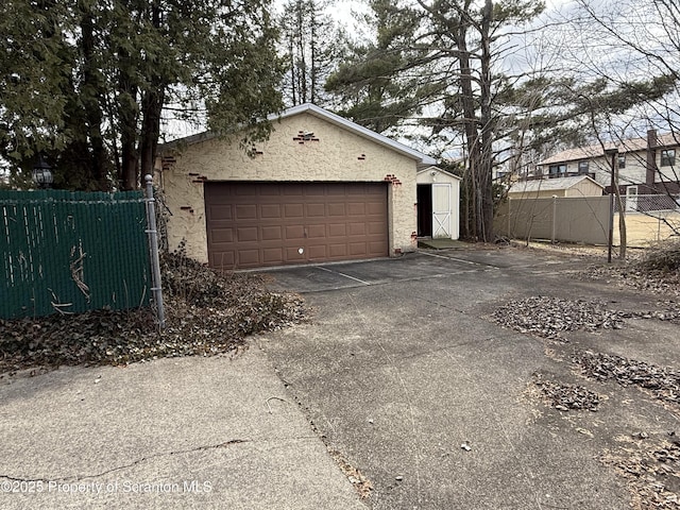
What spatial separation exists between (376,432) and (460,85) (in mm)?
15071

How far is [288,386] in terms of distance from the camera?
12.1 feet

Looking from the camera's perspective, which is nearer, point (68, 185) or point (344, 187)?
point (68, 185)

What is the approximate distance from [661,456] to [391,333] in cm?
296

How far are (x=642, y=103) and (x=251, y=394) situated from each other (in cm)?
981

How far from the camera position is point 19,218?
4449mm

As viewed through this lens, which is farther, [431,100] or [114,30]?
[431,100]

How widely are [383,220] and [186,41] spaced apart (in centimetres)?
729

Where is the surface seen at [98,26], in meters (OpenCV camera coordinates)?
(-3.45, -3.27, 5.69)

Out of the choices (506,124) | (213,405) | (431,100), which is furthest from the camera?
(431,100)

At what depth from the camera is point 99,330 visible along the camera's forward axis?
472 cm

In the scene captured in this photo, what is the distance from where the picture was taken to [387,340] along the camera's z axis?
488 centimetres

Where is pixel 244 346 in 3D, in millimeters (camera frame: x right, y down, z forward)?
(-1119, 1081, 4691)

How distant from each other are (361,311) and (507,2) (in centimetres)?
1316

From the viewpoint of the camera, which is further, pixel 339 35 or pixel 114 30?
pixel 339 35

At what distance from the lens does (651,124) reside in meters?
8.18

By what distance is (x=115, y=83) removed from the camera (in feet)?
20.2

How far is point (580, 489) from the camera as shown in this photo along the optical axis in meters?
2.31

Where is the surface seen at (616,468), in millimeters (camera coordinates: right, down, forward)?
(1727, 1329, 2488)

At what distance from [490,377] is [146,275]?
417cm

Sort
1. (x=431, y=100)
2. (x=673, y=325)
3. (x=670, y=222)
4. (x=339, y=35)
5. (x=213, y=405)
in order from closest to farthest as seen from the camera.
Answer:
1. (x=213, y=405)
2. (x=673, y=325)
3. (x=670, y=222)
4. (x=431, y=100)
5. (x=339, y=35)

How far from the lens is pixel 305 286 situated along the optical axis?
27.0ft

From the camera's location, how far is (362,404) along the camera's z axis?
3.35 metres
